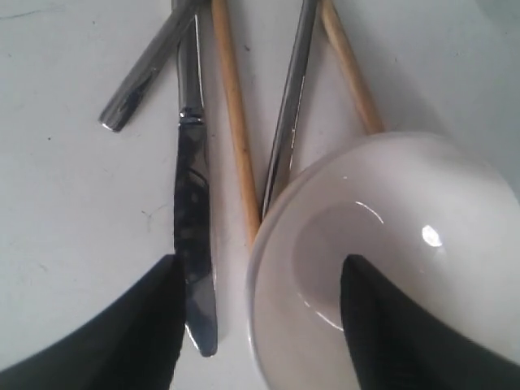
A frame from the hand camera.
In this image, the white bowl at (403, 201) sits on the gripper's right.
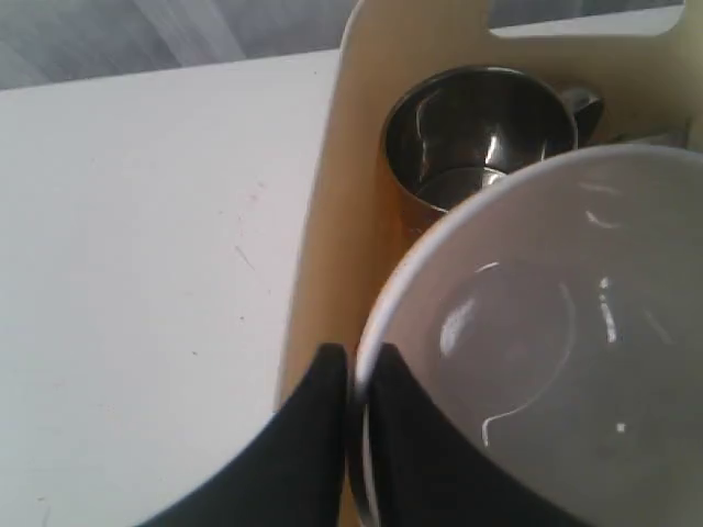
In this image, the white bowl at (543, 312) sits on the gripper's right.
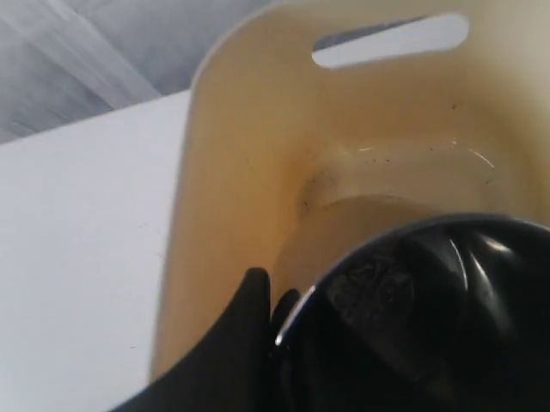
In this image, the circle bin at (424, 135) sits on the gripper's right.
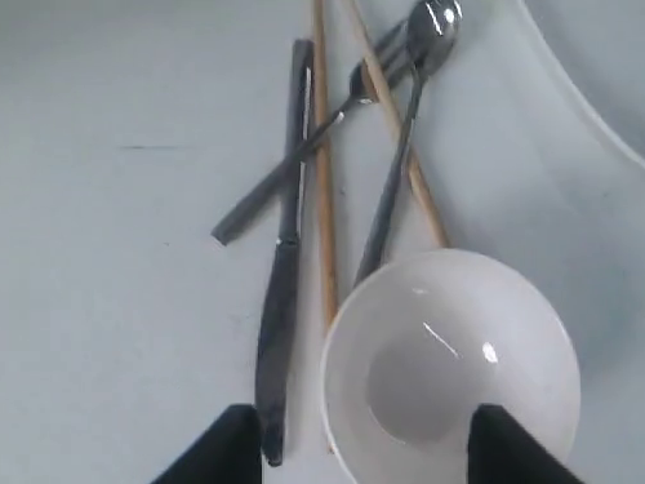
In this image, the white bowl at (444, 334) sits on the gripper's right.
